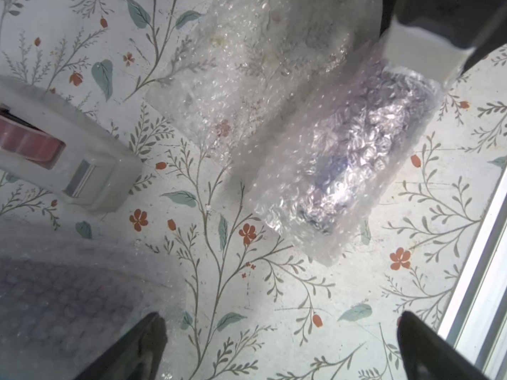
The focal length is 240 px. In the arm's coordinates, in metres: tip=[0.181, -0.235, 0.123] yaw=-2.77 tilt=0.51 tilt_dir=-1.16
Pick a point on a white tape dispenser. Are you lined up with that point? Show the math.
White tape dispenser: at (14, 125)
Going straight down, the gripper lands at: (282, 256)
Gap right in the picture ≈ -0.171 m
Gap up in the picture ≈ 0.092 m
Picture right, in the arm's axes = (cos(yaw), sin(yaw)) = (cos(-2.77), sin(-2.77)) = (-0.932, -0.363)
Picture up, in the arm's axes = (-sin(yaw), cos(yaw)) = (0.363, -0.932)
Move = gap right × picture right + gap up × picture up = -0.171 × (-0.932, -0.363) + 0.092 × (0.363, -0.932) = (0.193, -0.024) m
Goal = tip + move = (0.181, -0.235) + (0.193, -0.024) = (0.374, -0.259) m
Length of the move = √(0.193² + (-0.024)²) = 0.194 m
Lined up (within 0.02 m)? 0.194 ≥ 0.02, so no
